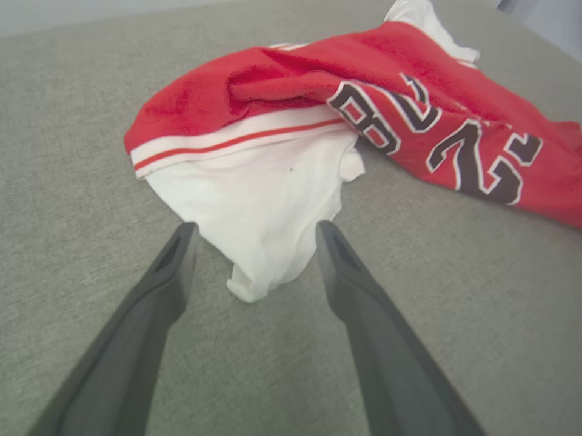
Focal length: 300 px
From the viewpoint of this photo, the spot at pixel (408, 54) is 230 mm away.
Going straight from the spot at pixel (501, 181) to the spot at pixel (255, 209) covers 172 mm.
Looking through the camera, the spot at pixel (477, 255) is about 199 mm away.
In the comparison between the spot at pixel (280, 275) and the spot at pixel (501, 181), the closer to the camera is the spot at pixel (280, 275).
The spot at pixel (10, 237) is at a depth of 142 mm.
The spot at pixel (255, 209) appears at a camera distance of 162 mm.
